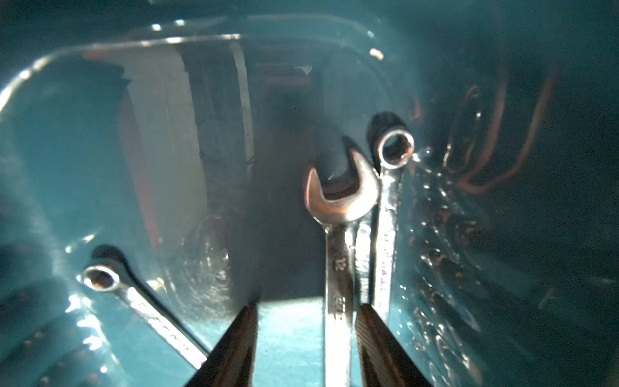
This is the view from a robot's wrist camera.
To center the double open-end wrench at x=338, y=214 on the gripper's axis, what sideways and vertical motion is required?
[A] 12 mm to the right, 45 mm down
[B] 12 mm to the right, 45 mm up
[B] 12 mm to the right, 45 mm up
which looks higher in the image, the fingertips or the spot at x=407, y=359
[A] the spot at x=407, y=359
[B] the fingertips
[B] the fingertips
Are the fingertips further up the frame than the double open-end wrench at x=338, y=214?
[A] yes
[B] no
[B] no
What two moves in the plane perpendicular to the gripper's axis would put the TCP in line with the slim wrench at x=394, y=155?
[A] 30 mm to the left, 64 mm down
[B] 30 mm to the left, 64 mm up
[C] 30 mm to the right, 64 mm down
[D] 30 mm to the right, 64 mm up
[D] 30 mm to the right, 64 mm up
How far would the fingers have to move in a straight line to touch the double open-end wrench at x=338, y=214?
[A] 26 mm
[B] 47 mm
[B] 47 mm
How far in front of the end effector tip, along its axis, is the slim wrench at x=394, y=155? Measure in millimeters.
11 mm
